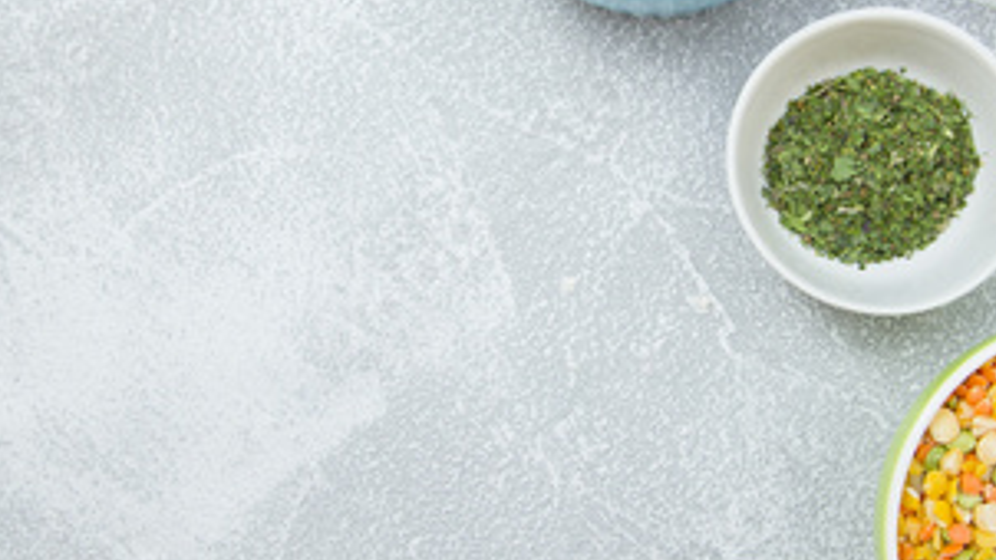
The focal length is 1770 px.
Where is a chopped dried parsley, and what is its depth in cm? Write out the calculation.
Pixel: (869, 166)
Endpoints: (766, 192), (971, 140)
Apparent span = sqrt((971 - 766)**2 + (192 - 140)**2) = 211 px
Physical span ~ 5.0 cm
Depth = focal length * physical span / apparent span = 1770 * 5.0 / 211 = 41.9 cm
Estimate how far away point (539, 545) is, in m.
0.432
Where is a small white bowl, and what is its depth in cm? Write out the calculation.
Pixel: (931, 70)
Endpoints: (786, 41), (991, 271)
Apparent span = sqrt((991 - 786)**2 + (271 - 41)**2) = 308 px
Physical span ~ 7.3 cm
Depth = focal length * physical span / apparent span = 1770 * 7.3 / 308 = 42.0 cm
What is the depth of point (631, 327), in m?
0.433
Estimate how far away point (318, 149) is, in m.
0.438
